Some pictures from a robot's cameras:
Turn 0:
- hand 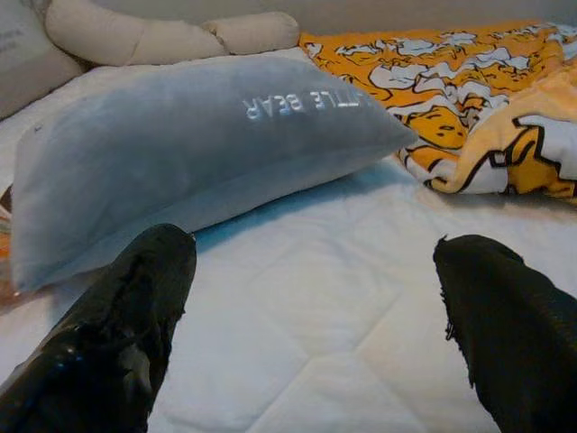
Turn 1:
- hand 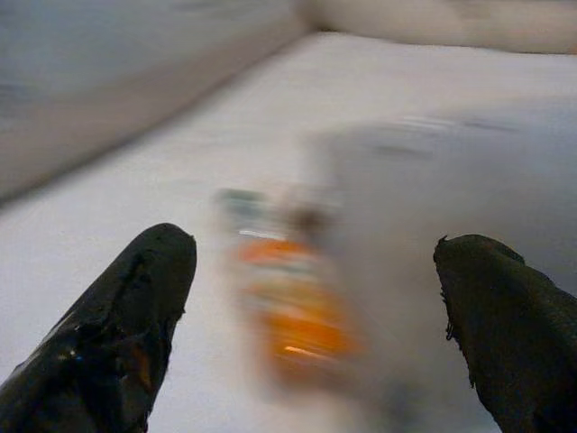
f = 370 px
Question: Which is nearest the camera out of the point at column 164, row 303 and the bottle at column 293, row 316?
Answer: The nearer one is the point at column 164, row 303.

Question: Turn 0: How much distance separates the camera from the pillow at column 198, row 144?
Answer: It's about 313 millimeters away.

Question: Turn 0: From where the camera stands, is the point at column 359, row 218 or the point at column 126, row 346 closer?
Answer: Closer: the point at column 126, row 346

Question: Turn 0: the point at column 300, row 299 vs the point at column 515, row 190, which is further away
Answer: The point at column 515, row 190 is deeper.

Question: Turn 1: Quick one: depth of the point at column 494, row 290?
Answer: 77 millimeters or so.

